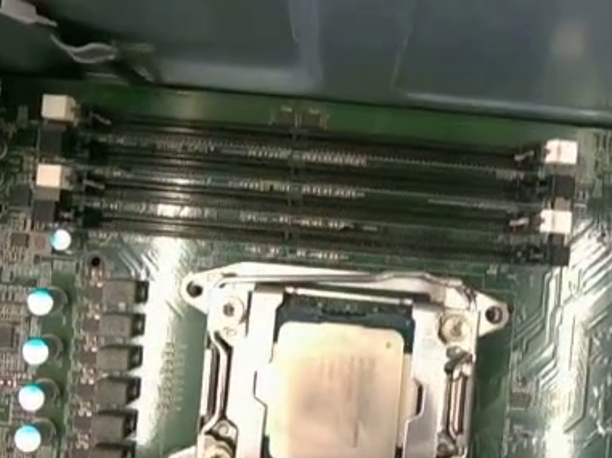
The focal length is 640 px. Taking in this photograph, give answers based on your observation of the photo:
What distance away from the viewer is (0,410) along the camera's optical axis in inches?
7.91

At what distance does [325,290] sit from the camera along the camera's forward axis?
0.647 feet

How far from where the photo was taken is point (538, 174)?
18.9cm

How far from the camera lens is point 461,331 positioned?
0.625 ft

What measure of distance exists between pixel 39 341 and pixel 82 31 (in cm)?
9.0

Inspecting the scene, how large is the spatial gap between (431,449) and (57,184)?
0.134m

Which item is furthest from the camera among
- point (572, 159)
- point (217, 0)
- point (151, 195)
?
point (151, 195)

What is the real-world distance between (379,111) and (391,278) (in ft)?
0.172

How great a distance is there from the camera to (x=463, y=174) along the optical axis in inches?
7.81

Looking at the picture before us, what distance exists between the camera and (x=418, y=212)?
0.652ft

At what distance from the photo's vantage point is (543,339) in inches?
7.68

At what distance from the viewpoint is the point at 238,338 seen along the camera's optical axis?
0.196 metres

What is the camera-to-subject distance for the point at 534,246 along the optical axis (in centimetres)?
18.9

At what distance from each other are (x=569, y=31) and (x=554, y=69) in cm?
2.5

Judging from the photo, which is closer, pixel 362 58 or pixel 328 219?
pixel 362 58

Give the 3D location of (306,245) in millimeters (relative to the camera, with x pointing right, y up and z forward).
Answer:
(0, -5, 200)

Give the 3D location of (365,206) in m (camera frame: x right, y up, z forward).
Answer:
(0.019, 0.007, 0.200)

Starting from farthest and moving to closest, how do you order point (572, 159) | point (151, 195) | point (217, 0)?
point (151, 195) > point (572, 159) > point (217, 0)

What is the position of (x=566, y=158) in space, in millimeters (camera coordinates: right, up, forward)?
(76, 21, 183)

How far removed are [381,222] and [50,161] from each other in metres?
0.100

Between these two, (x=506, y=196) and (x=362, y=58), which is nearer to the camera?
(x=362, y=58)

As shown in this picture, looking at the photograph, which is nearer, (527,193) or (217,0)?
(217,0)

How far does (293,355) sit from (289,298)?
0.71 inches
